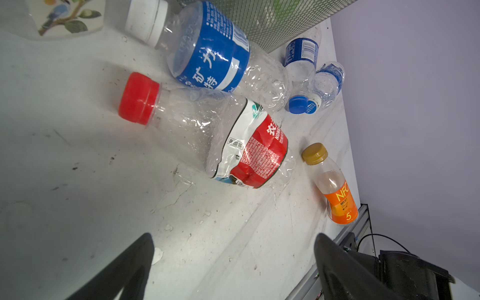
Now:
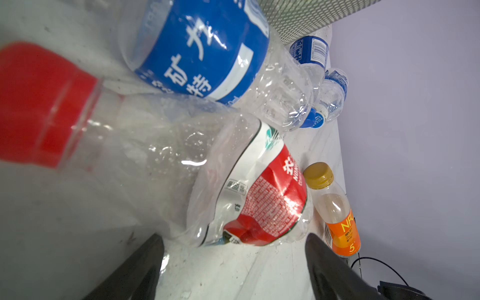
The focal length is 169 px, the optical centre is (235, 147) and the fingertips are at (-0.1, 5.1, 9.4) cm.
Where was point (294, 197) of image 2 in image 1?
[276, 150]
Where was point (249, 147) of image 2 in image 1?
[240, 116]
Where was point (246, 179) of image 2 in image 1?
[243, 139]
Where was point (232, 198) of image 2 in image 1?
[233, 150]
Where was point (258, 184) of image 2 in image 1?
[251, 142]
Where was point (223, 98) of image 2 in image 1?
[225, 88]
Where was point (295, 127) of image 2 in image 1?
[279, 108]
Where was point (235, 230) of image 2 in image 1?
[238, 175]
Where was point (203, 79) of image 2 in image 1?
[212, 78]
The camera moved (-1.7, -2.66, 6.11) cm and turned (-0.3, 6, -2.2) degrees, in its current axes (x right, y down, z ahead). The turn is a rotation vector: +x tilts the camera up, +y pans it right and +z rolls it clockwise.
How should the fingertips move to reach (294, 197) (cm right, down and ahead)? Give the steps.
In image 1: (276, 150)
Lens distortion: small
With the camera's turn undone = (276, 150) rotated by (0.3, -6, 2.2) degrees = (258, 150)
Parallax in y = 150 − 197 = -47 px
Pixels from centre = 150 − 147 = 3 px
Depth = (focal length × move down − pixels from centre × move ahead) / parallax = (169 × (-2.66) − 3 × 6.11) / (-47) = (-449.54 − 18.33) / (-47) = -467.87 / (-47) = 10.0 cm
Right of the camera ≈ 3.5 cm
Down from the camera ≈ 2.7 cm
From the fingertips = (right, down, depth) − fingertips = (3.5, 2.7, 10.0) − (-0.1, 5.1, 9.4) = (3.6, -2.4, 0.6) cm
Between the fingers? no
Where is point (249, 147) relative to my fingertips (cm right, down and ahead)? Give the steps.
In image 1: (240, 116)
Lens distortion: small, but non-square pixels can throw off triangulation
Estimated depth ≈ 8.6 cm
Right of the camera = (x − centre x) × depth / focal length = (249 − 235) × 8.6 / 169 = 0.7 cm
Down from the camera = (y − centre y) × depth / focal length = (147 − 147) × 8.6 / 169 = 0.0 cm
From the fingertips = (right, down, depth) − fingertips = (0.7, 0.0, 8.6) − (-0.1, 5.1, 9.4) = (0.8, -5.1, -0.8) cm
Between the fingers? no
